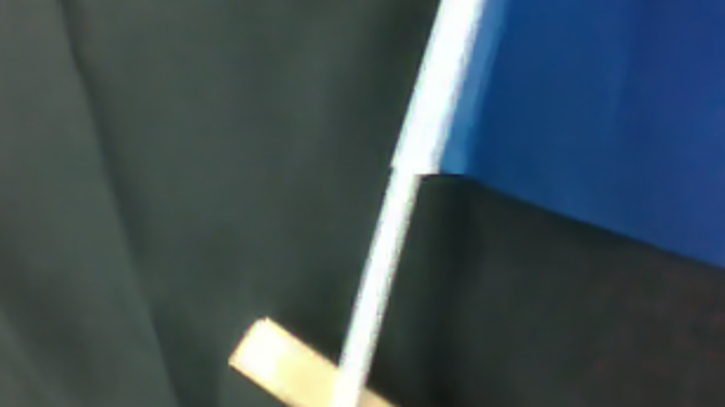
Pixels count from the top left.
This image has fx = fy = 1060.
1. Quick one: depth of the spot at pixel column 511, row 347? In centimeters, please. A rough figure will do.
32 centimeters.
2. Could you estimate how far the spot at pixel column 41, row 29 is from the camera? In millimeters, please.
328 millimeters.
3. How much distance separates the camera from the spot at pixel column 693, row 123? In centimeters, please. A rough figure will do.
33 centimeters.
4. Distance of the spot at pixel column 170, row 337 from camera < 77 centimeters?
Yes.
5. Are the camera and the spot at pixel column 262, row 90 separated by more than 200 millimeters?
Yes.
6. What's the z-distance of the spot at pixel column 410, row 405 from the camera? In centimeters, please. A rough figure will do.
31 centimeters.
